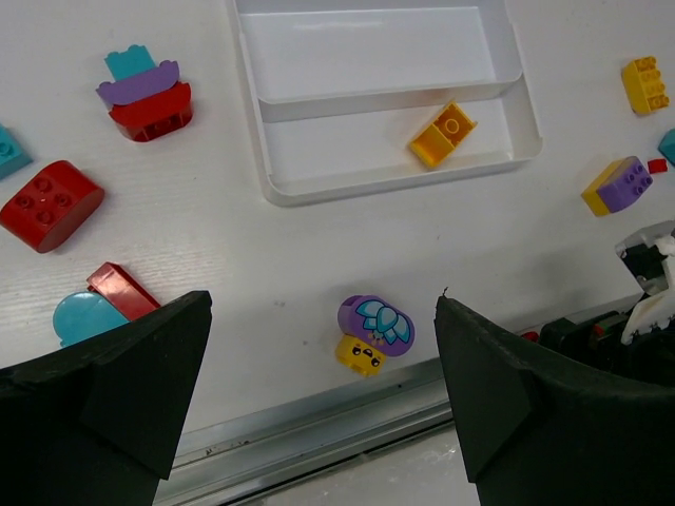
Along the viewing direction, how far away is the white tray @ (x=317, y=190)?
Approximately 334 mm

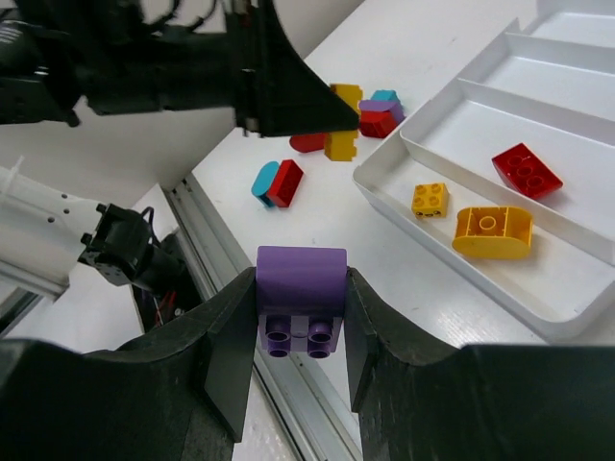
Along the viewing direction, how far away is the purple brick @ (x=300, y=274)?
Approximately 131 mm

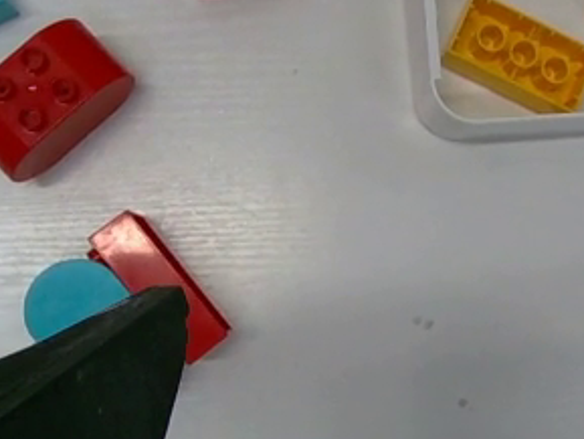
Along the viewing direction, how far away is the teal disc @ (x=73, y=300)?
Approximately 321 mm

